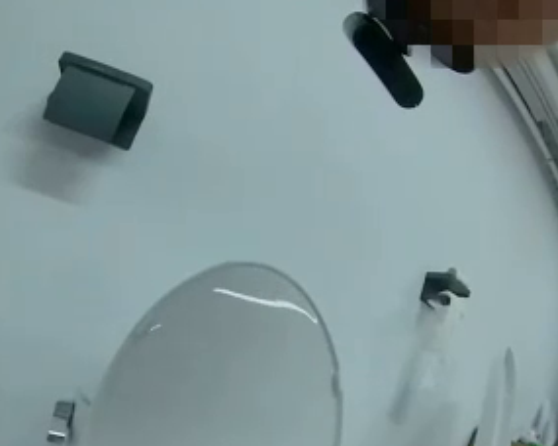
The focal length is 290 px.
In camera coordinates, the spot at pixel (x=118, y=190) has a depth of 534mm.
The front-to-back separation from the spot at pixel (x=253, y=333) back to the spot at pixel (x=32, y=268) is 71mm.
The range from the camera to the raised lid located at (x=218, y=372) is 300mm.
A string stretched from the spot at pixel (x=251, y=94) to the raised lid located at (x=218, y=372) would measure 652mm.
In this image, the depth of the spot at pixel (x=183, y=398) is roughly 265mm.
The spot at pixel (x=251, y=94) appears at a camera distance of 740mm.
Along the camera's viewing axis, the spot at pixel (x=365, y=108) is 958mm out.
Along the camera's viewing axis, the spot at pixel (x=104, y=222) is 507mm out.
